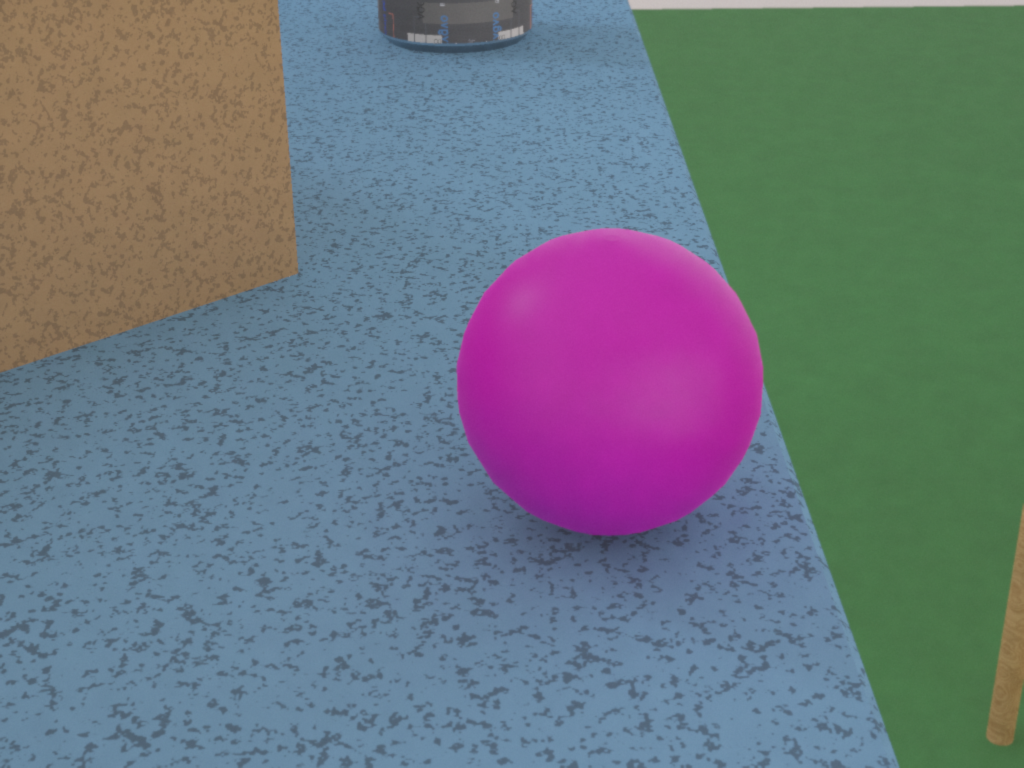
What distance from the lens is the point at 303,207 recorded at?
0.456 metres

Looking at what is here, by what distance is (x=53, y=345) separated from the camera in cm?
36.1

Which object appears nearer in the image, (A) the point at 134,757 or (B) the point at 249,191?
(A) the point at 134,757

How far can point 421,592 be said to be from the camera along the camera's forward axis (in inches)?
10.61

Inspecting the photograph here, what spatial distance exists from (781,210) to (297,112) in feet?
8.829

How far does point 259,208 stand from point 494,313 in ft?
0.472

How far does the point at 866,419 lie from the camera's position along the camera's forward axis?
2.298 metres

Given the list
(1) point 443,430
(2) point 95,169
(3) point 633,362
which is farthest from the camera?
(2) point 95,169

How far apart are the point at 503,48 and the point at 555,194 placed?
0.621 feet

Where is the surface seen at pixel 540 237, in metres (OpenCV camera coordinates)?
(0.008, -0.042, 0.431)

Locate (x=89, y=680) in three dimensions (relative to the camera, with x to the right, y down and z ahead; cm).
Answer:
(-6.9, 4.9, 24.7)

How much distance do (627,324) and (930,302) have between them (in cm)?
255.9

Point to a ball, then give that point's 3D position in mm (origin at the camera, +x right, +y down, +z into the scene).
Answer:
(609,381), at (16, 0, 253)

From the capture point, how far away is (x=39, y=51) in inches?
13.20

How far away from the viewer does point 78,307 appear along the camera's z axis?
1.190 ft

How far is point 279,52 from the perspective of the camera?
38.1 centimetres

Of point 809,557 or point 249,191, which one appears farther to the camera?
point 249,191

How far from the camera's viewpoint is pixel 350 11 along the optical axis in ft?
2.300
